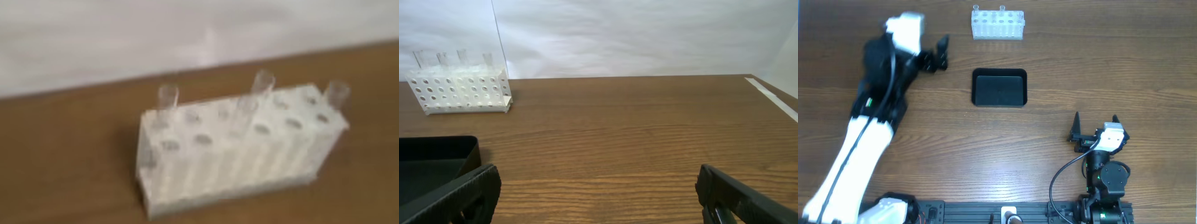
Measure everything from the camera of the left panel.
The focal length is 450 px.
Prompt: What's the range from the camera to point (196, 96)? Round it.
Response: approx. 55 centimetres

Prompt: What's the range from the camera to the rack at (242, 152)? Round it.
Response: approx. 40 centimetres

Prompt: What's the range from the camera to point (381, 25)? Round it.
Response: approx. 67 centimetres

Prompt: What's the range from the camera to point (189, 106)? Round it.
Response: approx. 41 centimetres

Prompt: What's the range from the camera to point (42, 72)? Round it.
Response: approx. 50 centimetres

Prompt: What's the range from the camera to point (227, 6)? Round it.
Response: approx. 53 centimetres

